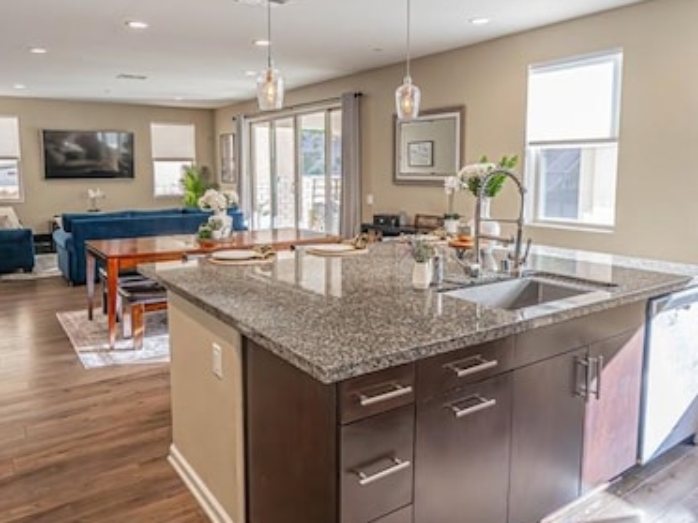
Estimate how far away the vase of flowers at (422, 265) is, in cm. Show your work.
Endpoints: (422, 235), (422, 289)
True size ≈ 21.1 cm
Apparent size = 289 − 235 = 54 px
Focal length ≈ 550 px
Depth = focal length × true size / apparent size = 550 × 21.1 / 54 = 214.9 cm
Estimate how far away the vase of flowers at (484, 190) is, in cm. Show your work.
Endpoints: (465, 165), (494, 227)
True size ≈ 33.0 cm
Apparent size = √((494 − 465)² + (227 − 165)²) = 68 px
Depth = focal length × true size / apparent size = 550 × 33.0 / 68 = 266.9 cm
